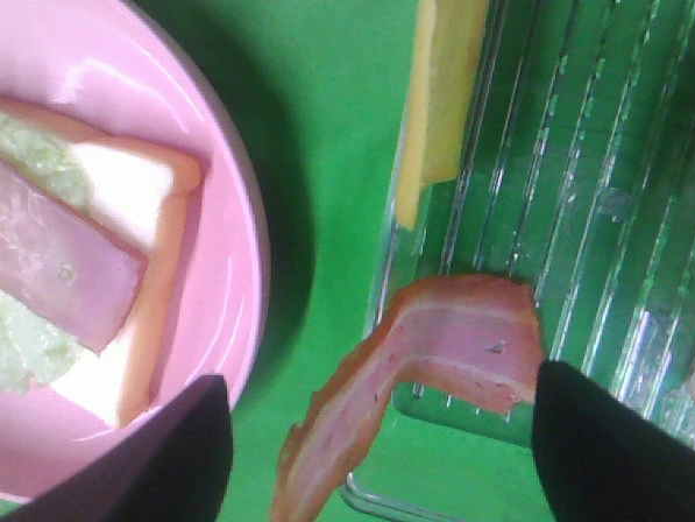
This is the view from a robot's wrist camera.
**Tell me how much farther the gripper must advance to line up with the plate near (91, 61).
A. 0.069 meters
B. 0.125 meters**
B

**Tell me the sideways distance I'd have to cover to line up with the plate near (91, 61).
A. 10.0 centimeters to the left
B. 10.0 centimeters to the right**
A

